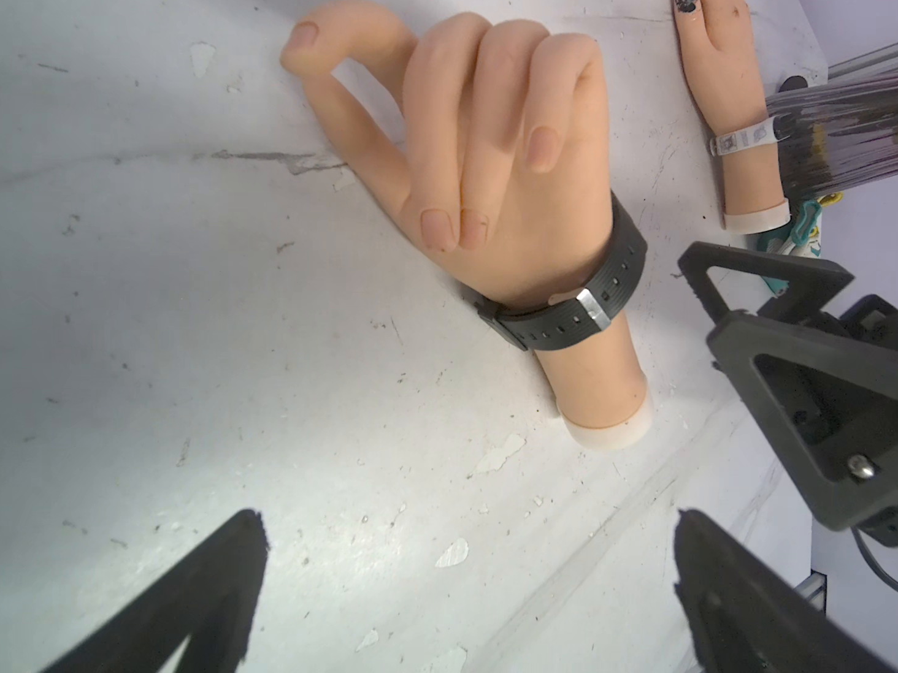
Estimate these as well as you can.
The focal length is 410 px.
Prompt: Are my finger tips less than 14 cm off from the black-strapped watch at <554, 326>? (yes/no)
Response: yes

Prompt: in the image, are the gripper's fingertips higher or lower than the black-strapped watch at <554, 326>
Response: lower

